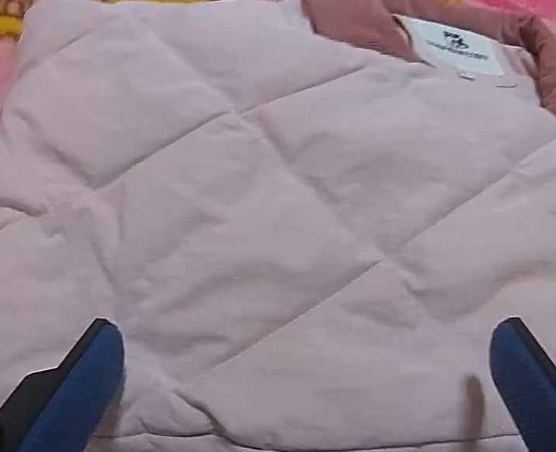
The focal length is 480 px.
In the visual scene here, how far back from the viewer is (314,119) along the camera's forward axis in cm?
16.9

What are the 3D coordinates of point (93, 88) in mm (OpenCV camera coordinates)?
(-69, -50, 164)

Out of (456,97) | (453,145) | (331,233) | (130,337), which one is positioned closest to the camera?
(130,337)

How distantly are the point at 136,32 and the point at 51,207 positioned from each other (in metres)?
0.086

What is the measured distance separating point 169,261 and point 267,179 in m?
0.042

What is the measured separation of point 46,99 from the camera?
0.159 meters

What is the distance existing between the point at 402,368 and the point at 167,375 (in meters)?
0.062

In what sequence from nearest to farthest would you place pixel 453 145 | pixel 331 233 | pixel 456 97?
pixel 331 233 → pixel 453 145 → pixel 456 97

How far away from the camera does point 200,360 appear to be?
0.122m

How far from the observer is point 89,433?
0.093m

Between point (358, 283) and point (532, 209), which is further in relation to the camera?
point (532, 209)

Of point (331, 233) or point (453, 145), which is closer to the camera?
point (331, 233)

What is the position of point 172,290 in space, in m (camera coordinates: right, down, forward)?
(-0.029, 0.018, 0.131)

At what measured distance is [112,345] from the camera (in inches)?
4.39

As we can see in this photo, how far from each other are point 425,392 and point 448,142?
97 millimetres

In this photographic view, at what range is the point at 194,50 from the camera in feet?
0.592

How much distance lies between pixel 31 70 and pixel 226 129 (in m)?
0.086

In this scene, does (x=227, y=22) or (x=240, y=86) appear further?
(x=227, y=22)

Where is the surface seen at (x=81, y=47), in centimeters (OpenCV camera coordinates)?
(-8.0, -7.1, 17.4)

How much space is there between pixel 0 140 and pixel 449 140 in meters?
0.168

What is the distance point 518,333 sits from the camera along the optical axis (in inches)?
3.92

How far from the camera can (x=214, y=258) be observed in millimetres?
137

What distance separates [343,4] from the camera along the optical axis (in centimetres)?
27.5
